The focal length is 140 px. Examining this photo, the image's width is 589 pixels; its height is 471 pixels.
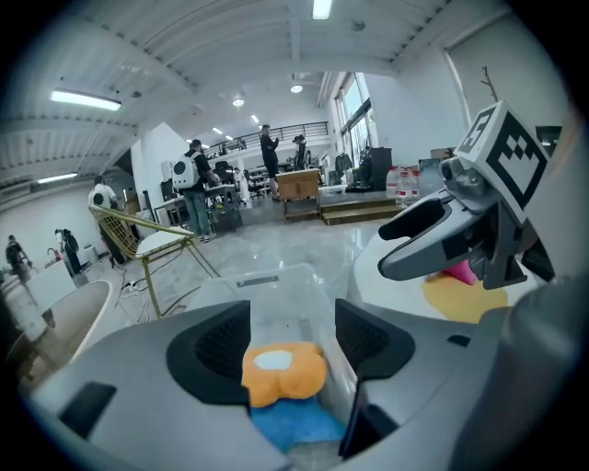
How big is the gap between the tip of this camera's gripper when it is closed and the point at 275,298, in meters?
0.51

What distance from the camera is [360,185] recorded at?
260.1 centimetres

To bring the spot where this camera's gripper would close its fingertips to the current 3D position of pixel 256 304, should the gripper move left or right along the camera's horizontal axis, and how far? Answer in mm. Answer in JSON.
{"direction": "left", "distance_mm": 165}

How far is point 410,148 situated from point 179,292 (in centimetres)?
402.2

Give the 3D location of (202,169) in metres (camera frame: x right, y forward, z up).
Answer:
(-1.275, 1.661, 0.861)

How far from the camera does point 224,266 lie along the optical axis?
3.999ft

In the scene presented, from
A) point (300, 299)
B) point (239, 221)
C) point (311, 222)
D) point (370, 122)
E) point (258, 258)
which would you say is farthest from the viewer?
point (370, 122)

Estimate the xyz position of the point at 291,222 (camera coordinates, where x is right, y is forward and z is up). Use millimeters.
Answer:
(-19, 2338, 144)

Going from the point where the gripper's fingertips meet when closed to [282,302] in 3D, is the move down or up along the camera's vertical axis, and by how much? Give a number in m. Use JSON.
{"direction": "down", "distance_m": 0.262}

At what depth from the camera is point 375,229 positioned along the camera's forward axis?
4.885 feet

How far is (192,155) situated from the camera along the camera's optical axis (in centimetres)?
153.6

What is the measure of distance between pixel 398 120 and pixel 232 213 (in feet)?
13.06

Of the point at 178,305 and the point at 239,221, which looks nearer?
the point at 178,305

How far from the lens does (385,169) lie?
241.5 cm

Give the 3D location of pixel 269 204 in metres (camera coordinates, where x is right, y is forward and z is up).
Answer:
(-0.439, 2.571, 0.491)

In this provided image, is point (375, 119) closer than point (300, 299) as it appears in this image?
No

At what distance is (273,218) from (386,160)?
2.61 meters

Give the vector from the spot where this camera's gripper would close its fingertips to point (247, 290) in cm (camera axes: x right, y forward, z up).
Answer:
(-19.3, 41.4, -19.1)

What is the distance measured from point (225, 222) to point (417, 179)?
3342 millimetres

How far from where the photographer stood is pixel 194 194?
177.0 centimetres

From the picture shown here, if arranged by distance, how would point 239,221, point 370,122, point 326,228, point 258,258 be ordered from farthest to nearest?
point 370,122 → point 239,221 → point 326,228 → point 258,258

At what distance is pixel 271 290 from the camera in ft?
1.78

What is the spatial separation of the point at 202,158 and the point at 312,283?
210.9cm

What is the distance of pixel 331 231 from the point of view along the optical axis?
165.9 cm

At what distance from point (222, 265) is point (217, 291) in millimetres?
845

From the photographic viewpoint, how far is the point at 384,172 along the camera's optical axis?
243.3 centimetres
